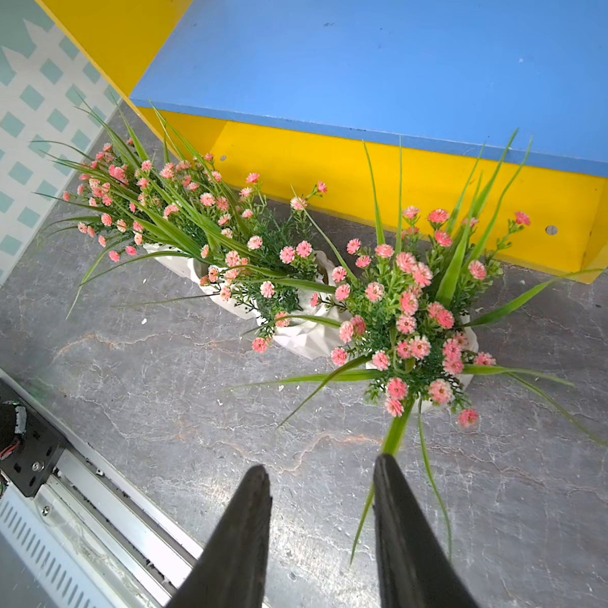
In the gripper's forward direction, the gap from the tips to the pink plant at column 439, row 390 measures 6.7 cm.
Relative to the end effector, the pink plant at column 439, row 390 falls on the right.
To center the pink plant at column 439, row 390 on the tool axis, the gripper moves 5.9 cm to the right and 2.3 cm down.
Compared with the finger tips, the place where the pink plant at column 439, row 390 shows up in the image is higher.
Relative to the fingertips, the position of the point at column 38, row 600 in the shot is lower.
